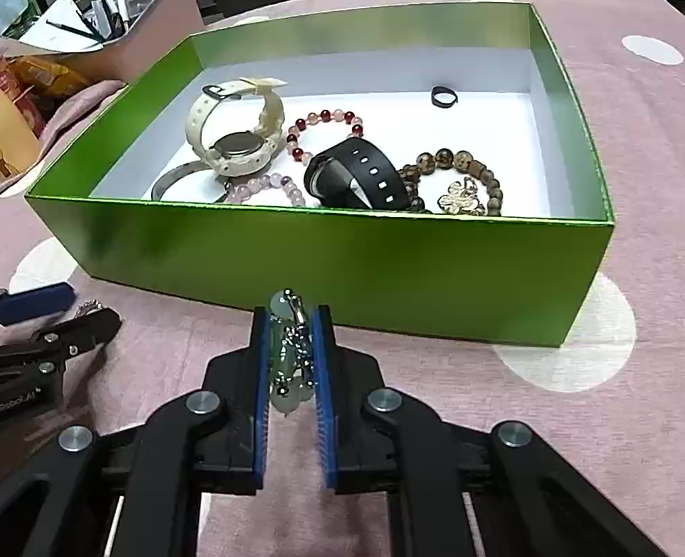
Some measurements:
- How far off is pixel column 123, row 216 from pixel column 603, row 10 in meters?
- Roughly 0.533 m.
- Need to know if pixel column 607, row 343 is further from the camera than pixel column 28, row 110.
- No.
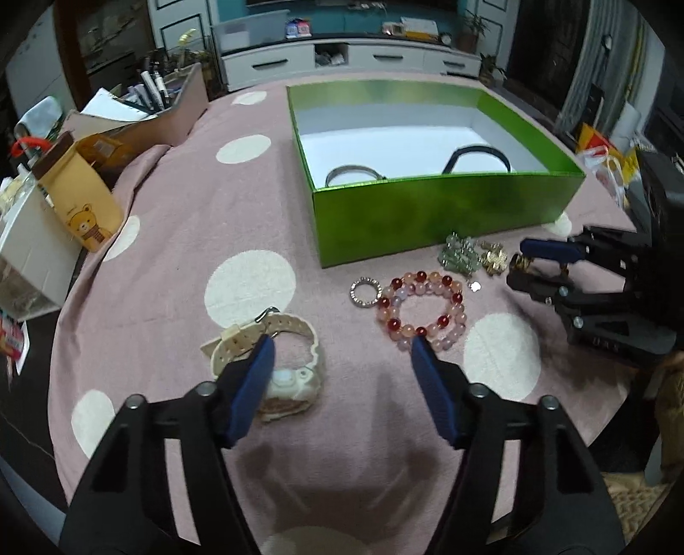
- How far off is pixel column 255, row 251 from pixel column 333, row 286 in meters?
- Roughly 0.072 m.
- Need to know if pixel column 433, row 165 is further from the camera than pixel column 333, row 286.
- Yes.
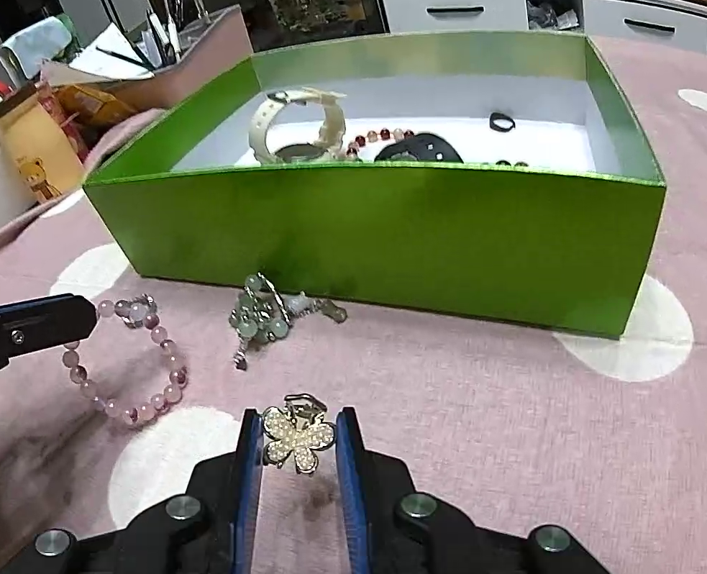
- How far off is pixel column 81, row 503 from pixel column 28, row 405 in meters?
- Roughly 0.088 m.
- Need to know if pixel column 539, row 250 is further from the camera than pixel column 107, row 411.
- No.
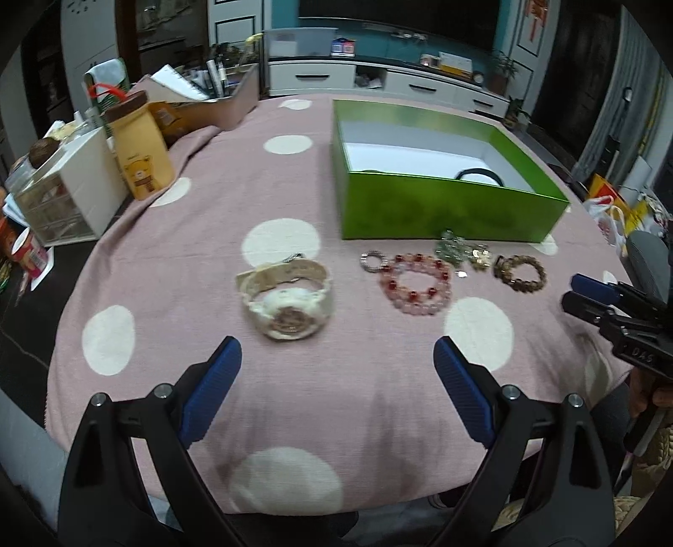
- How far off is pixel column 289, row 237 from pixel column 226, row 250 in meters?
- Roughly 0.062 m.
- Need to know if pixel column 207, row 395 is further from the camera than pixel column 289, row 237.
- No.
